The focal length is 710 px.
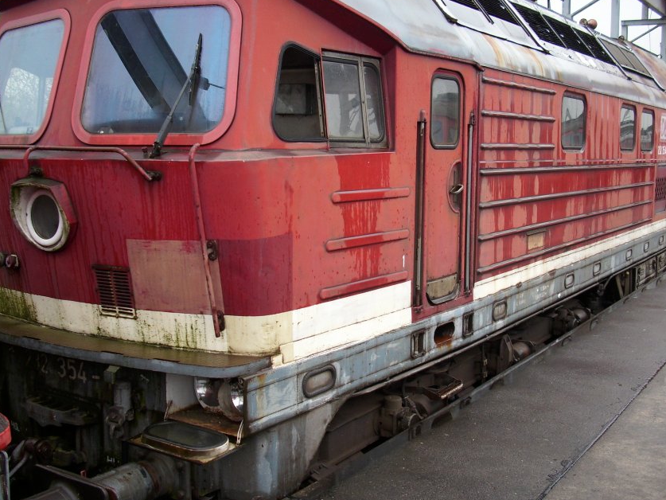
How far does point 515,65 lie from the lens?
543 centimetres

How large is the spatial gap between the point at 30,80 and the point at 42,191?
86cm

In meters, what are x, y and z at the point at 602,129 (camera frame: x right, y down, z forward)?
(2.83, -1.26, 7.31)

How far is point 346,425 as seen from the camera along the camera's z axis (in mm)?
4328

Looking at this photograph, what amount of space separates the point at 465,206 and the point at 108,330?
2.46 m

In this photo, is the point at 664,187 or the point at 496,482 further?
the point at 664,187

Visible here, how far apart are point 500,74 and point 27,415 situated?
390 cm

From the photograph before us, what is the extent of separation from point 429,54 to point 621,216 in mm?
5070

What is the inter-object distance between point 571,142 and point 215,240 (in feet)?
14.5

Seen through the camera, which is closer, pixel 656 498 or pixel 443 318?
pixel 656 498

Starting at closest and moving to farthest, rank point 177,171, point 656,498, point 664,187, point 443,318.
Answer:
point 177,171 → point 656,498 → point 443,318 → point 664,187

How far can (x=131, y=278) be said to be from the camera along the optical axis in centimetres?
359

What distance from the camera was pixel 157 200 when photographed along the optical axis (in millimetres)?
3399

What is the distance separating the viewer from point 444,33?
4.57m

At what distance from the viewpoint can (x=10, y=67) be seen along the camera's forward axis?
4.29 metres

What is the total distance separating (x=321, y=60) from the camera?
3.73m

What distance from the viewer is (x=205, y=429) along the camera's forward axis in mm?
3390

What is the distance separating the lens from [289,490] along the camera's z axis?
3.73 meters

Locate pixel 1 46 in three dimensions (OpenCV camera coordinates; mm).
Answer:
(-2042, -1256, 4402)

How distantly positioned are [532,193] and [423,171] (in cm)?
191

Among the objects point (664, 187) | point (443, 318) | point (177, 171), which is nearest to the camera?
point (177, 171)

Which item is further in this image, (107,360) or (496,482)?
(496,482)

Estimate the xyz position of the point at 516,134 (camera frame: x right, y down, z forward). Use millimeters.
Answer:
(1441, -911, 5507)
